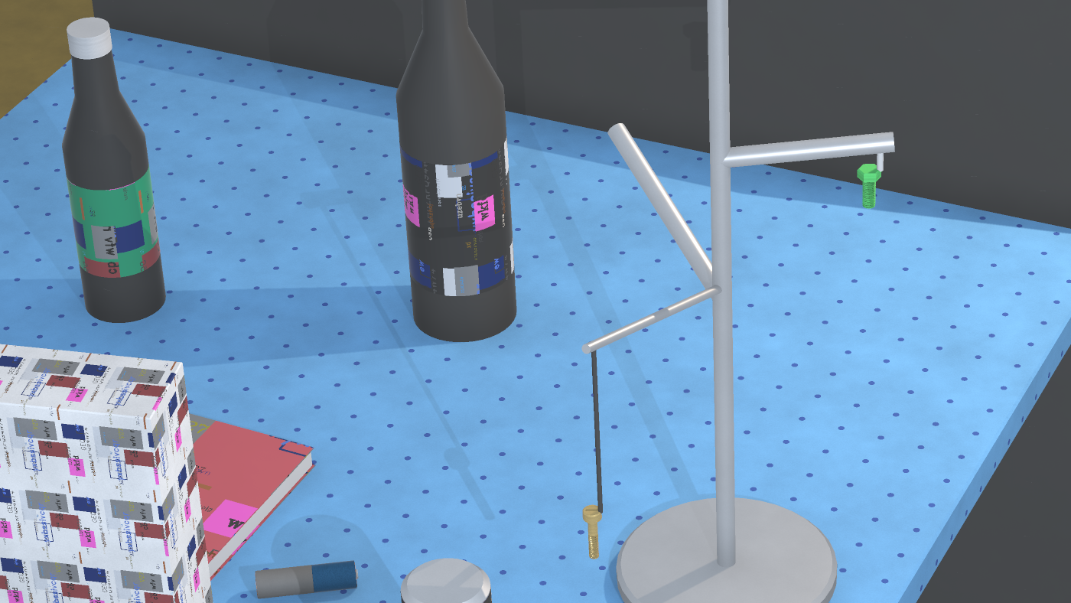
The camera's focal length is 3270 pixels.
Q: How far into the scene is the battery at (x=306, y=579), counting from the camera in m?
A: Looks like 2.12 m.
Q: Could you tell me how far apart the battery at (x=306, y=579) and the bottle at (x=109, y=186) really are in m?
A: About 0.38 m, straight-line.
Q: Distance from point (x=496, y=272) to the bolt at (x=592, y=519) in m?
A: About 0.44 m.
